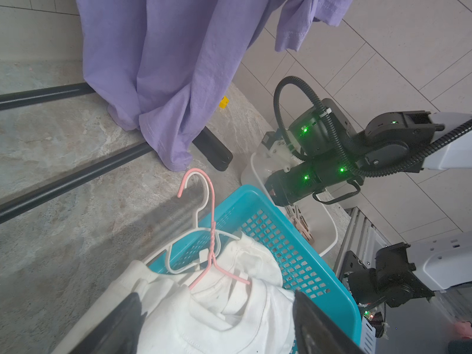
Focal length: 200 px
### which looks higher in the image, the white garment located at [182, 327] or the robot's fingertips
In the image, the robot's fingertips appear higher than the white garment located at [182, 327].

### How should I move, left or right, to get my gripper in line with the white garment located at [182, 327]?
Hmm, left.

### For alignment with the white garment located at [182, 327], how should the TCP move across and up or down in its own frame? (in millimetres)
It's 32 millimetres to the left and 95 millimetres down in the gripper's frame.

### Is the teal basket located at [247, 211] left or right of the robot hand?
The answer is right.

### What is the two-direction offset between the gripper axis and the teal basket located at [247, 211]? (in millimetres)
The alignment correction needed for the teal basket located at [247, 211] in the end effector's frame is 50 millimetres to the right and 107 millimetres down.

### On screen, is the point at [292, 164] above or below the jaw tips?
In the photo, the point at [292, 164] is above the jaw tips.

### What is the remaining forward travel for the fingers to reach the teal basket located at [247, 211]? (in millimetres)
The teal basket located at [247, 211]: 227 millimetres.

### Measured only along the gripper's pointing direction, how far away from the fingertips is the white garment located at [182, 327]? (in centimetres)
Around 4.0 centimetres to go.

